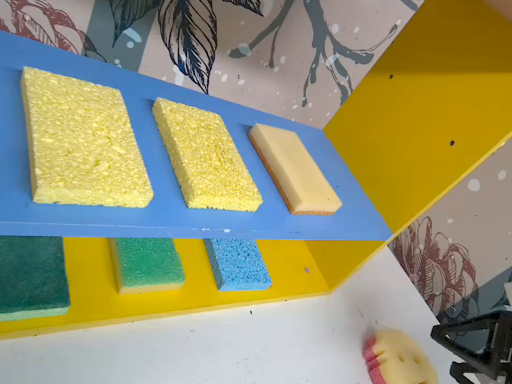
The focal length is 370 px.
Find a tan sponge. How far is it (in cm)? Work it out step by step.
Location: (84, 155)
Opposite edges: (28, 142), (132, 132)
Span in pixels = √((132 − 28)² + (142 − 132)²) = 104 px
Physical span ≈ 7.6 cm
Distance = focal length × physical span ÷ span in pixels = 370 × 7.6 ÷ 104 = 27.0 cm
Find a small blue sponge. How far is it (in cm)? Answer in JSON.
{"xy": [240, 273], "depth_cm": 46.2}
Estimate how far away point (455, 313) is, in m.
0.76
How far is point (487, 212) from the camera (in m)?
0.72
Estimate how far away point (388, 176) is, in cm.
50.7
